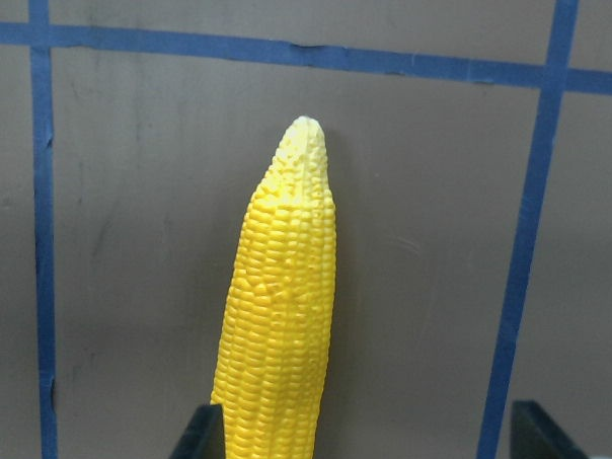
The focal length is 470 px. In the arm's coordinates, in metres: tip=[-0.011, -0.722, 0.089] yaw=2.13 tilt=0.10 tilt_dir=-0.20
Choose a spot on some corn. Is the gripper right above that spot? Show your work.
Corn: pixel (274, 347)
Going straight down, the gripper lands at: (362, 332)
Offset right in the image ~ -0.036 m
Offset up in the image ~ 0.010 m (as if seen from straight overhead; perspective puts the point's pixel below the landing spot)
Image right, in the arm's axes = (cos(yaw), sin(yaw)) = (cos(2.13), sin(2.13)) = (-0.531, 0.848)
Image up, in the arm's axes = (-sin(yaw), cos(yaw)) = (-0.848, -0.531)
Move = offset right * image right + offset up * image up = -0.036 * (-0.531, 0.848) + 0.010 * (-0.848, -0.531) = (0.011, -0.036) m
Target = tip + move = (-0.011, -0.722) + (0.011, -0.036) = (0.000, -0.758) m
Length of the move = sqrt(0.011**2 + (-0.036)**2) = 0.038 m
Lined up (within 0.02 m)? 0.038 >= 0.02, so no
